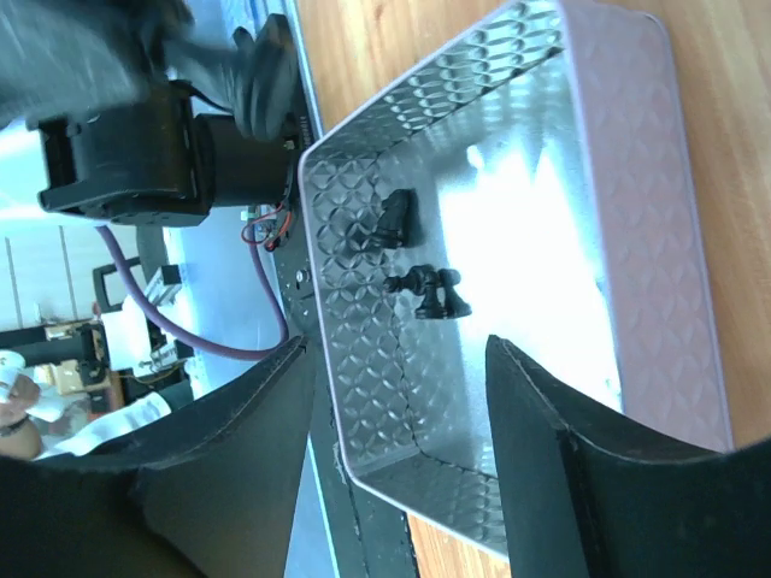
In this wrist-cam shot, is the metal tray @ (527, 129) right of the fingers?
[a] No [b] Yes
[b]
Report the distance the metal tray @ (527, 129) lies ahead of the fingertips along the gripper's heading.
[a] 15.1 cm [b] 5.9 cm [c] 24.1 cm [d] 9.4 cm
[d]
